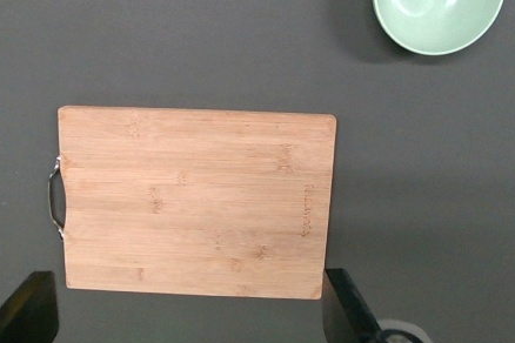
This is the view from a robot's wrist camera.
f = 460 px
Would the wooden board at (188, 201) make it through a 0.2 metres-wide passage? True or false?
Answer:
false
